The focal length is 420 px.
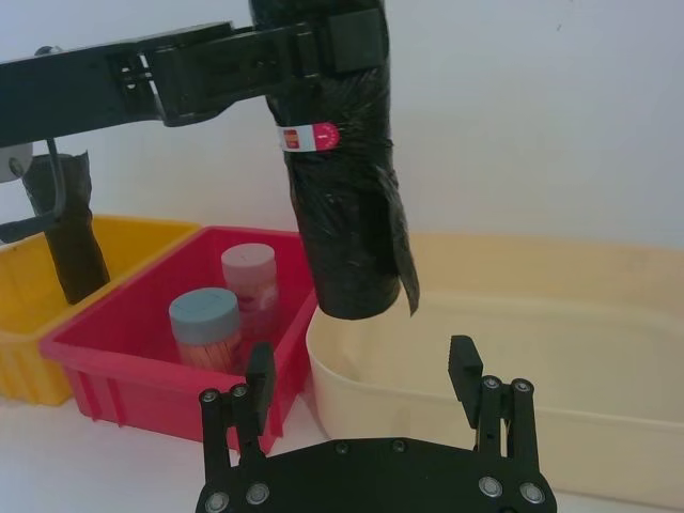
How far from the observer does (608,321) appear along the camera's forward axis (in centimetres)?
42.9

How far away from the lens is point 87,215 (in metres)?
0.435

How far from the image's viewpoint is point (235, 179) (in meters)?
0.534

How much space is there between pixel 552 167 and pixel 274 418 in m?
0.365

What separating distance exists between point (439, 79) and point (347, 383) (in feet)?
1.072

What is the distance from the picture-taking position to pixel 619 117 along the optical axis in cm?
39.5

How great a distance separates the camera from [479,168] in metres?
0.456

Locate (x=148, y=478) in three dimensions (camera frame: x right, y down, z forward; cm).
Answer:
(-13.0, 14.8, 27.7)

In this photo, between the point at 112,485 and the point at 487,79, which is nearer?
the point at 112,485

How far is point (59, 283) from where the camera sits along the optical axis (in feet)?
1.602

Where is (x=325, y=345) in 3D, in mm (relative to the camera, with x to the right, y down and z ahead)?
(-15, 71, 334)

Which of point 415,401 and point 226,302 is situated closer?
point 415,401

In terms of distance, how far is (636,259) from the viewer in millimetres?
421

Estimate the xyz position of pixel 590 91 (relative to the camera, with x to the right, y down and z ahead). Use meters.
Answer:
(0.232, -0.156, 0.391)

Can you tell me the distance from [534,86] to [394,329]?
274 millimetres

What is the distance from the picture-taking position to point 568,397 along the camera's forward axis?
34.4 cm

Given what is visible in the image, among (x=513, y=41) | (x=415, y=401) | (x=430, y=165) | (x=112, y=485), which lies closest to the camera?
(x=415, y=401)

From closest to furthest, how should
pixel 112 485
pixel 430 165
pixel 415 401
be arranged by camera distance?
pixel 415 401, pixel 112 485, pixel 430 165

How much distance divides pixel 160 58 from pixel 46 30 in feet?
1.772

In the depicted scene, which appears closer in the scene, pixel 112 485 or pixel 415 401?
pixel 415 401

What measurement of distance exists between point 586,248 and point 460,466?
39.6 cm

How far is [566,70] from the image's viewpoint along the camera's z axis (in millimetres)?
389

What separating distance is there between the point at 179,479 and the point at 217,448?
0.187 metres
